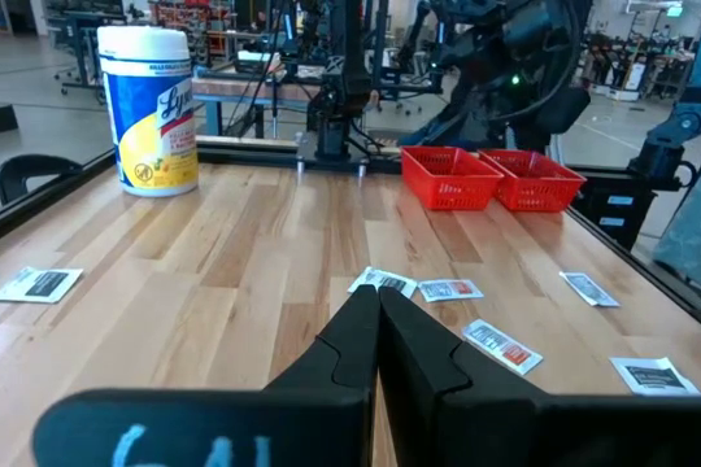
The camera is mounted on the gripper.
### real length of the wipes canister? Report lengths in millimetres. Reply in plain English.
Judging from the image, the wipes canister is about 209 millimetres long.

### Edge to edge, how wide is the wipes canister? Report lengths in millimetres. Reply in plain English.
A gripper closing on the wipes canister needs an opening of about 103 millimetres.

